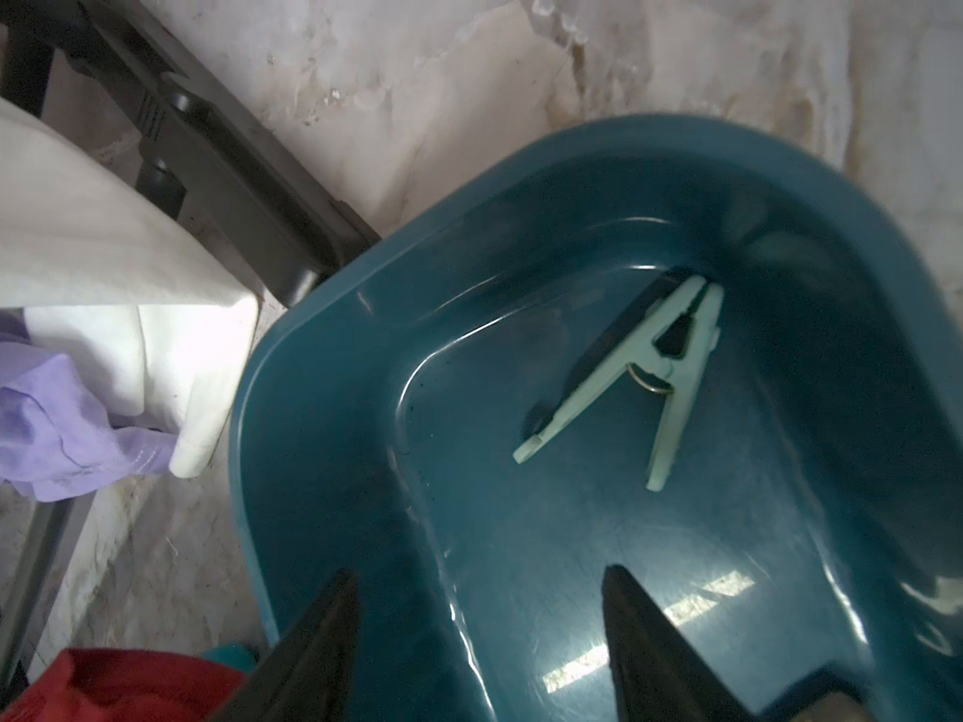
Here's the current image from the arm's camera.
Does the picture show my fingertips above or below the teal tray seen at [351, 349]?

Below.

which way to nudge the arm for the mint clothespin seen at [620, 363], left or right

Right.

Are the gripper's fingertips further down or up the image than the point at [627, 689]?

Up.

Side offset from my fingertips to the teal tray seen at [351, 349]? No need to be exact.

Left: 4 cm.

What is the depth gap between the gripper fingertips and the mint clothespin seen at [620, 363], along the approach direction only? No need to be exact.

Approximately 5 cm.

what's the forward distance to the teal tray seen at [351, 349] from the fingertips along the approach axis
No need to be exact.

Approximately 6 cm.

